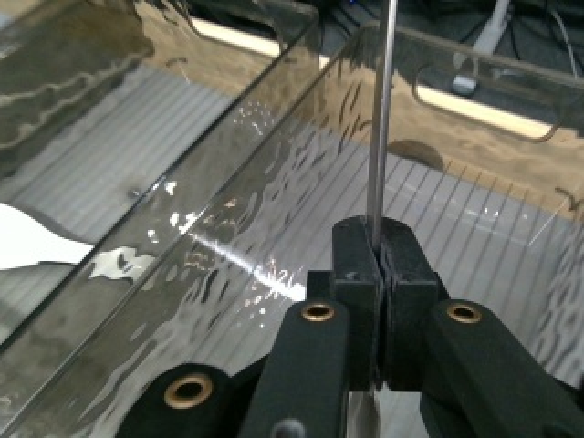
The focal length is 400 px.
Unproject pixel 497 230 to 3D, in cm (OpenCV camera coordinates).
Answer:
(12.2, 0.7, 22.4)

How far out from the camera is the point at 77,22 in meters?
0.285

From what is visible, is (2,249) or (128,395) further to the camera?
(2,249)

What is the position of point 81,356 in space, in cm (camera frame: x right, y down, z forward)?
(-7.3, 4.8, 14.5)

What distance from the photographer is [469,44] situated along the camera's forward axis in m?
1.332

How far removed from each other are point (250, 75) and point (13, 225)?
183mm

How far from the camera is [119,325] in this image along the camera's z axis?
15.6cm

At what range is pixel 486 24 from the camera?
1.334 metres

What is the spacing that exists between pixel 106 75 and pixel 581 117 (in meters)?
0.325

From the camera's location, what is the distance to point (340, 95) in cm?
23.5

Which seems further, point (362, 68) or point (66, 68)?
point (66, 68)

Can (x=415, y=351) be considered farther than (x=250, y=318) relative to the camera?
No

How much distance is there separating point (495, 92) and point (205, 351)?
0.727 feet

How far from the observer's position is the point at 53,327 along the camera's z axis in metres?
0.161

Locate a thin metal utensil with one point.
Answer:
(380, 119)

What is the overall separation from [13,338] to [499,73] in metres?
0.245

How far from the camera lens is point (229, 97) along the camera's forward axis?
313 mm

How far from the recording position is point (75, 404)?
15.0 centimetres
